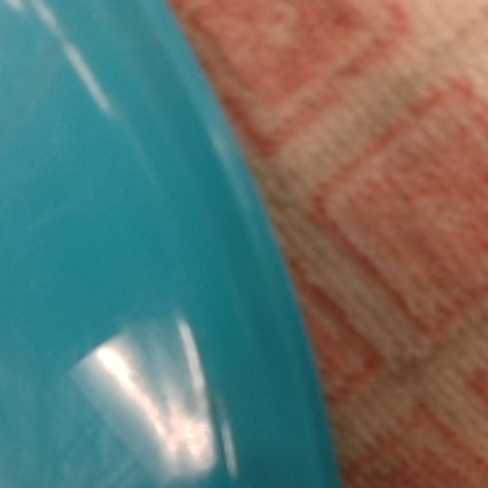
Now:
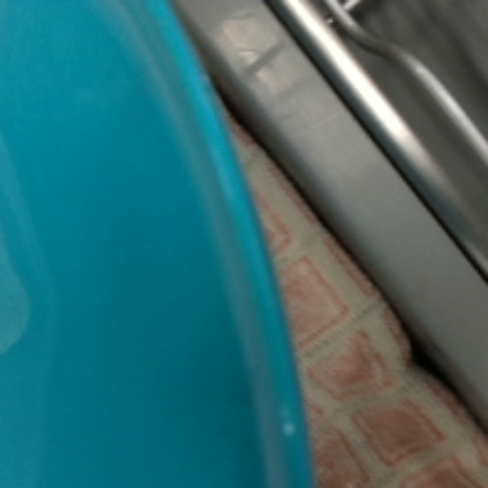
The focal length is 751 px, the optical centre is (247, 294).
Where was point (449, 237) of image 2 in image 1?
out of view
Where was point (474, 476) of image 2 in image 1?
out of view
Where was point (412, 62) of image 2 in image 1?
out of view
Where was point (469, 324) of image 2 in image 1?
out of view
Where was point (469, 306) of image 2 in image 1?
out of view
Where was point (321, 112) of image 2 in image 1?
out of view
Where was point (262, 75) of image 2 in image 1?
out of view
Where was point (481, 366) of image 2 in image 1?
out of view
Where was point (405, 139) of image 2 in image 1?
out of view
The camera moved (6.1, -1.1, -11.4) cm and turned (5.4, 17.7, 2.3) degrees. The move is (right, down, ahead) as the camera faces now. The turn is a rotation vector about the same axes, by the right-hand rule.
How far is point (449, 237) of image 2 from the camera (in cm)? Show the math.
In image 1: out of view, so can't triangulate
Depth by eye ~ 15.5 cm
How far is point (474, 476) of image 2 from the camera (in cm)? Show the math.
In image 1: out of view, so can't triangulate
Depth by eye ~ 18.7 cm
